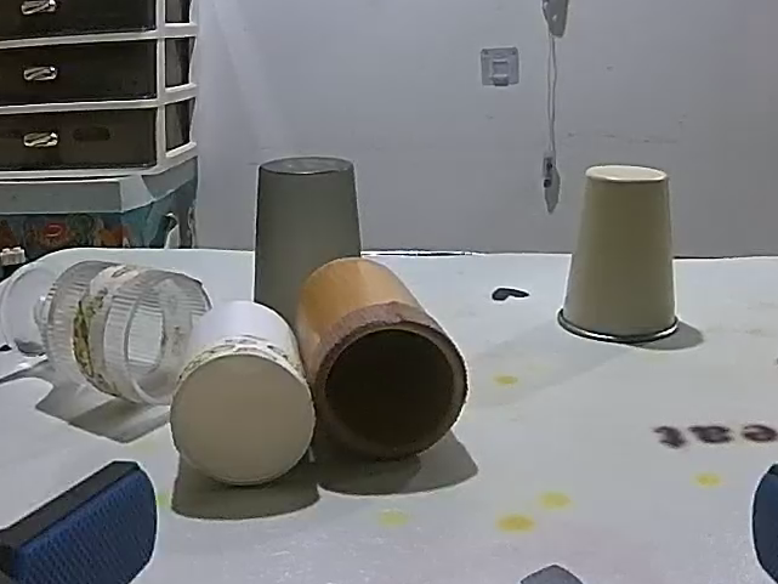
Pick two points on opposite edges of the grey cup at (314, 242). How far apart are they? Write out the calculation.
Real span ≈ 6.7 cm
Endpoints: (255, 242), (362, 242)
Span in the image = 362 - 255 = 107 px
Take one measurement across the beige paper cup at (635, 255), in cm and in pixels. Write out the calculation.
Real span ≈ 6.7 cm
Endpoints: (573, 247), (673, 260)
Span in the image = sqrt((673 - 573)^2 + (260 - 247)^2) = 101 px
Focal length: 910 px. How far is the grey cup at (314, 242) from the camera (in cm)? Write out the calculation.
Distance = focal length * real span / span in the image = 910 * 6.7 / 107 = 57.0 cm
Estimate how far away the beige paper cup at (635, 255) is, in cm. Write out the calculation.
Distance = focal length * real span / span in the image = 910 * 6.7 / 101 = 60.4 cm
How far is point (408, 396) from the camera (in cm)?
44.9
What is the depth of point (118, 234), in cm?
109.5
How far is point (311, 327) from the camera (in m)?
0.448
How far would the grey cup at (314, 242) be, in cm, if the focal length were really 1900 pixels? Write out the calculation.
Distance = focal length * real span / span in the image = 1900 * 6.7 / 107 = 119.0 cm
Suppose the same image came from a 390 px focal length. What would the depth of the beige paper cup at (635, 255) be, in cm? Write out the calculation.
Distance = focal length * real span / span in the image = 390 * 6.7 / 101 = 25.9 cm
